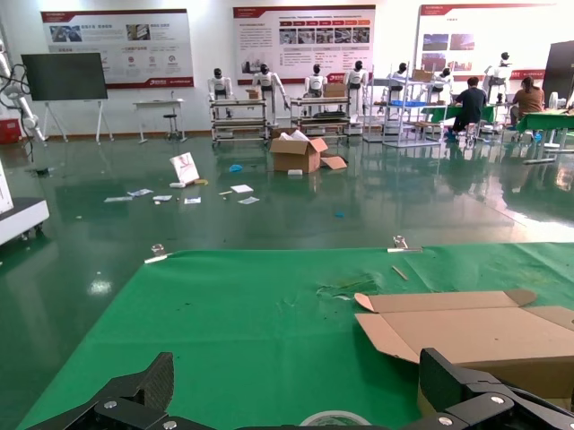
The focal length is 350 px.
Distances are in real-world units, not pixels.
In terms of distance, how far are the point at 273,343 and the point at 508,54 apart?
6457 millimetres

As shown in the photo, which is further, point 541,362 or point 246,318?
point 246,318

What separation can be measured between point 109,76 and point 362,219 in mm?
4898

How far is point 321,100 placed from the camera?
5.35m

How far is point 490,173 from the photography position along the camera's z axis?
4127 mm

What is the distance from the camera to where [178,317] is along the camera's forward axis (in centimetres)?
59.7

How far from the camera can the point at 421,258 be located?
793 millimetres

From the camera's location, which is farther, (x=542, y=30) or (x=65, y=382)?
(x=542, y=30)

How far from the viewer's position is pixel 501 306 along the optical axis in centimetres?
57.4

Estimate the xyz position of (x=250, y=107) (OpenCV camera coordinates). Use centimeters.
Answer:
(-53.6, -166.9, 557.0)

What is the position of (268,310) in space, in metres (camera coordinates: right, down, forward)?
(-0.028, 0.169, 0.610)

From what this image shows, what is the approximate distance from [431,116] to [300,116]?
197.1cm

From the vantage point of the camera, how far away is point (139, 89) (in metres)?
5.75

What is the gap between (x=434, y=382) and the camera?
13.7 cm

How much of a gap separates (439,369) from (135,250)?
97.72 inches

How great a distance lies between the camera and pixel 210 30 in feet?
18.21

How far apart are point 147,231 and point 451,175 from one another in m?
3.34

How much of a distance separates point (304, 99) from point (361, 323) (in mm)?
5209

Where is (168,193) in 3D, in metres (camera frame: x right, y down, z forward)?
(-1.189, -0.207, 3.592)

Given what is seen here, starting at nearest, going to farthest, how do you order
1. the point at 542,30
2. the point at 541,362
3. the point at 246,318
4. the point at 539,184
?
the point at 541,362
the point at 246,318
the point at 539,184
the point at 542,30

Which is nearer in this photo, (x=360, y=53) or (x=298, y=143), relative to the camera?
(x=298, y=143)

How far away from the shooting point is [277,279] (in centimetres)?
70.4

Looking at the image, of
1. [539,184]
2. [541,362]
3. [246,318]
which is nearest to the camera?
[541,362]
